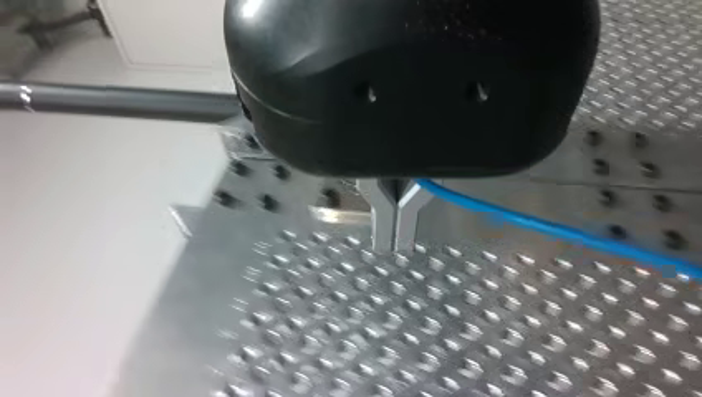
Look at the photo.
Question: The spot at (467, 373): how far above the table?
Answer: Around 0.000 meters.

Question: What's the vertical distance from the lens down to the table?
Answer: Around 0.231 meters.

